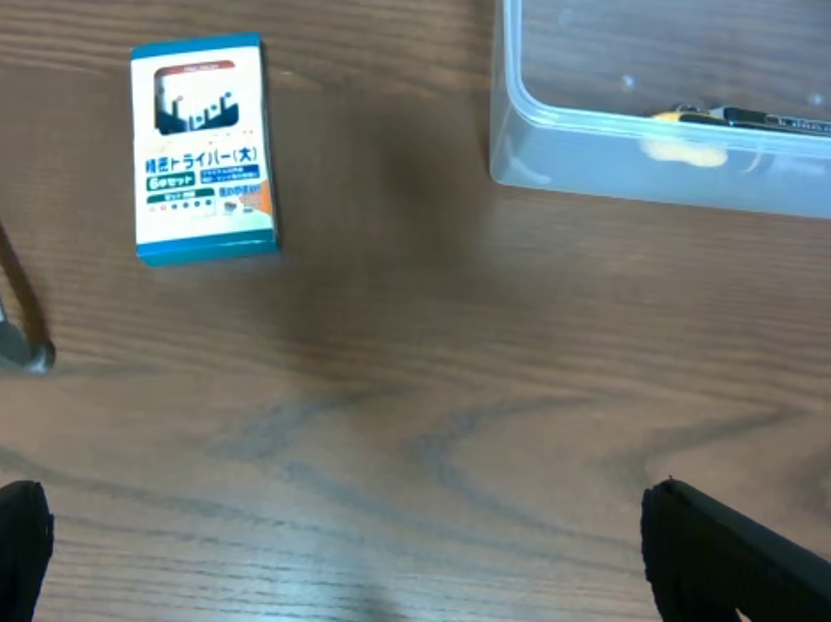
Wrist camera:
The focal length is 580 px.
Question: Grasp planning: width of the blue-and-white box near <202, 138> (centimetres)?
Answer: 7.6 cm.

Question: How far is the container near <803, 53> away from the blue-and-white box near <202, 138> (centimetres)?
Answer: 38.3 cm.

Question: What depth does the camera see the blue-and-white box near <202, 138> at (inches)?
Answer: 12.8 in.

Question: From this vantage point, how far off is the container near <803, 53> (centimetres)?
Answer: 36.6 cm.

